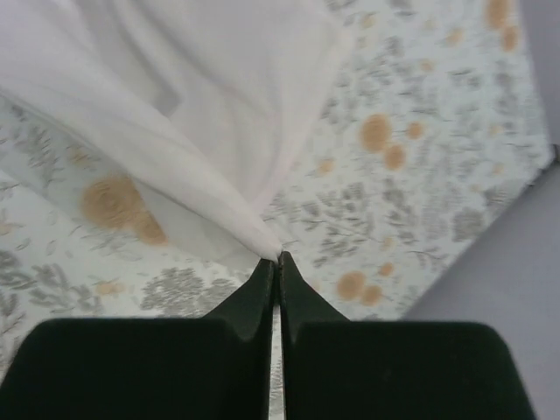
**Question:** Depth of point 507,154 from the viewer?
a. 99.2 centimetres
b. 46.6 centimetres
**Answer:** b. 46.6 centimetres

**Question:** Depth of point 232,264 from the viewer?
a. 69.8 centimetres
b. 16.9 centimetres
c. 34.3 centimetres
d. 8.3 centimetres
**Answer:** c. 34.3 centimetres

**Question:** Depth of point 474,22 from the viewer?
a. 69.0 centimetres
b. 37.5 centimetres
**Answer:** b. 37.5 centimetres

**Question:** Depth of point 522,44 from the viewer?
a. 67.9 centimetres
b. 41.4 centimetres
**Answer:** b. 41.4 centimetres

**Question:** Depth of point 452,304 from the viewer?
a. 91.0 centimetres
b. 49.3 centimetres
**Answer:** b. 49.3 centimetres

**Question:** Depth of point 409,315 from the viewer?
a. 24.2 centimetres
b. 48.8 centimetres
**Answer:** b. 48.8 centimetres

